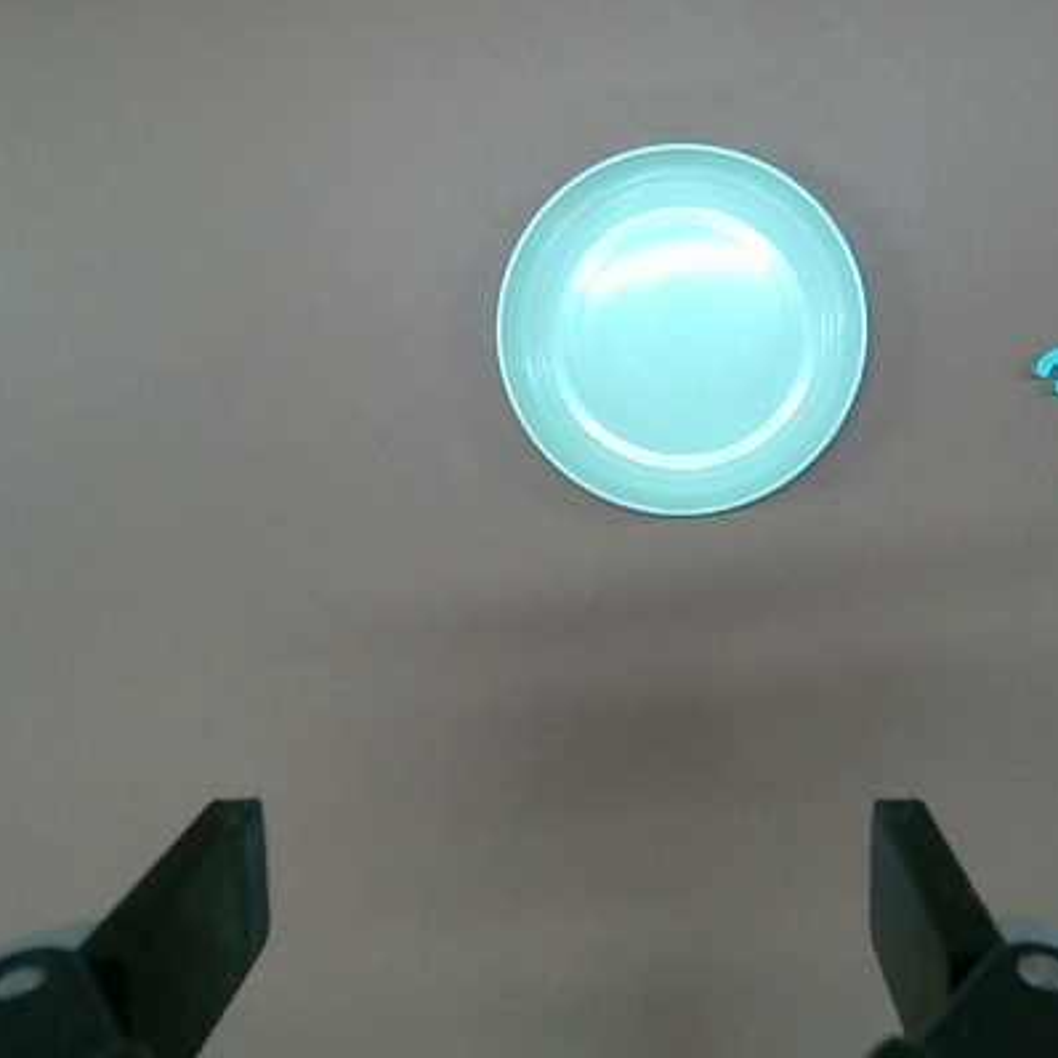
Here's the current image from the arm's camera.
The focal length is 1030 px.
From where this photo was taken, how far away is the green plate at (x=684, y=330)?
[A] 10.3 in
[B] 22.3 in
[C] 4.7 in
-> B
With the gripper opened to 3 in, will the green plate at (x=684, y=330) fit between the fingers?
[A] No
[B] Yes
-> A
